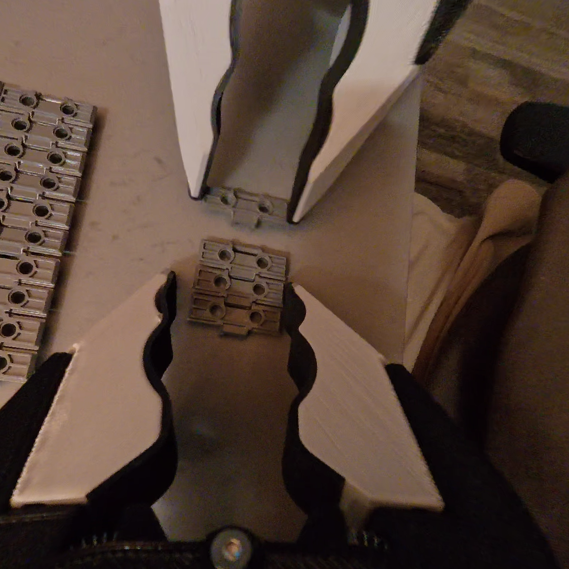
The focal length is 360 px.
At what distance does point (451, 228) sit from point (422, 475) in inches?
12.91

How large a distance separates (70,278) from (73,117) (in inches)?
2.76

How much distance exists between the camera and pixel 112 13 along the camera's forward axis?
0.185 m

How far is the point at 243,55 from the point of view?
0.200 m

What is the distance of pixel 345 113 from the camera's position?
13.1 centimetres

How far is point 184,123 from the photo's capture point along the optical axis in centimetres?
13.2

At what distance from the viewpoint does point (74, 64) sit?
0.169m

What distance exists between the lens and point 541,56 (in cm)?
159.8

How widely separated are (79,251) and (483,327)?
0.221 metres

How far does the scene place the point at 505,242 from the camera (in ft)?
1.104

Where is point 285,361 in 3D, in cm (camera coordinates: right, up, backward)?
(-0.1, -3.4, -15.2)

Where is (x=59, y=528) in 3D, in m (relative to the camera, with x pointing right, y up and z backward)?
(-0.036, -0.039, -0.050)

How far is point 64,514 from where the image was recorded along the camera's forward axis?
0.171 ft

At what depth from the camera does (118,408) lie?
7.3 cm

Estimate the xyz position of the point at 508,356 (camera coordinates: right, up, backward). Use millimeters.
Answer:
(107, -37, -191)

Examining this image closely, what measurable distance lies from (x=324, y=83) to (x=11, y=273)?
0.427 ft

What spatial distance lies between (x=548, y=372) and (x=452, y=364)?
0.200 feet
